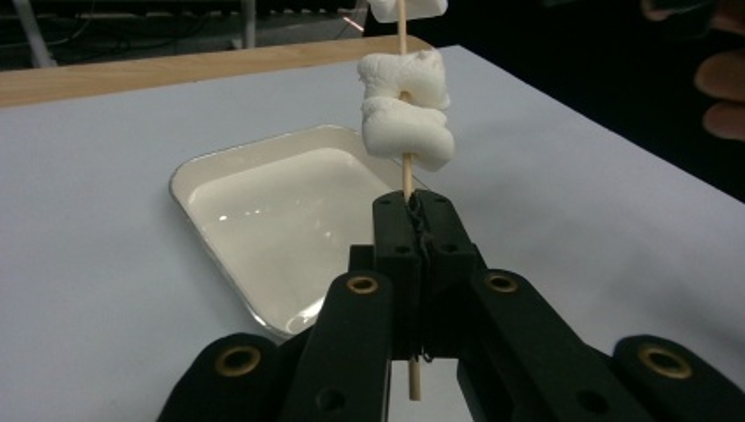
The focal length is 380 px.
Hey, the place where the white marshmallow located at (405, 127) is: how would the shallow white tray located at (274, 196) have to move to get there, in the camera's left/right, up/down and forward/back?
A: 7 centimeters to the left / 1 centimeter up / 17 centimeters back
B: 7 centimeters to the right / 1 centimeter up / 17 centimeters back

B

Is the white marshmallow skinnier than 3 centimeters?
A: Yes
B: No

A

